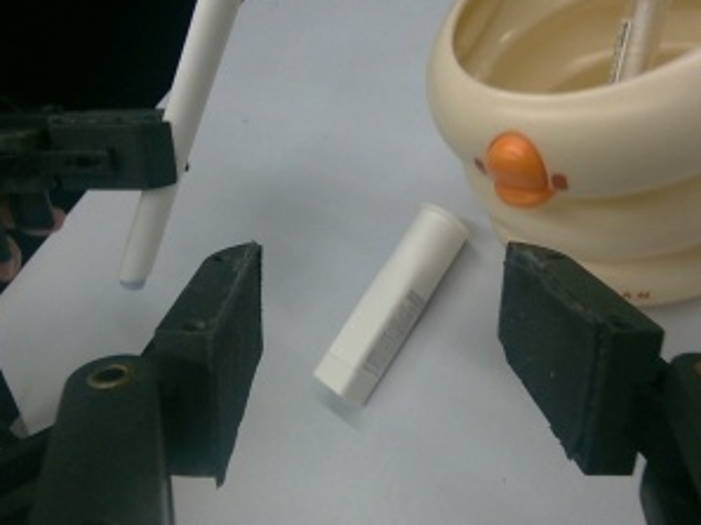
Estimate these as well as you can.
Looking at the picture, what's the actual width of the short white tube seen at column 398, row 302?
A) 1.0 inches
B) 3.3 inches
C) 1.8 inches
A
What's nearer the camera in this picture, the short white tube seen at column 398, row 302 or the cream ringed holder seen at column 650, row 156?
A) the short white tube
B) the cream ringed holder
B
What is the true length of the short white tube seen at column 398, row 302, not its size in pixels?
A) 3.5 inches
B) 2.4 inches
A
